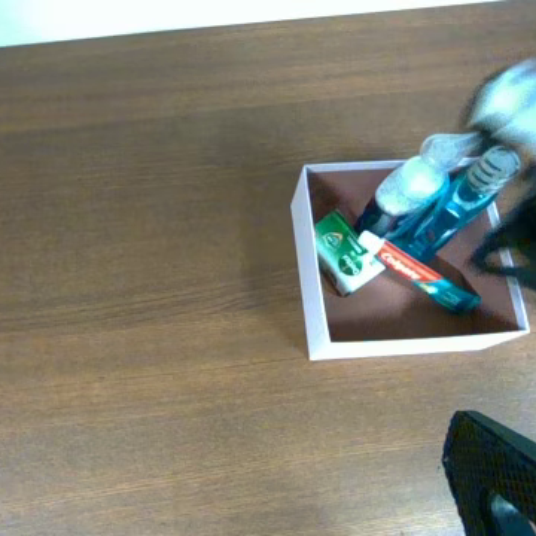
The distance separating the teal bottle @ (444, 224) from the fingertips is 448 mm.
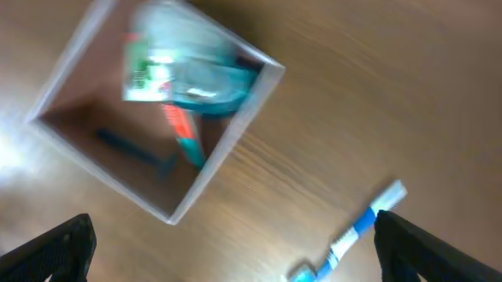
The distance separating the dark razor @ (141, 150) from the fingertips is 305 mm.
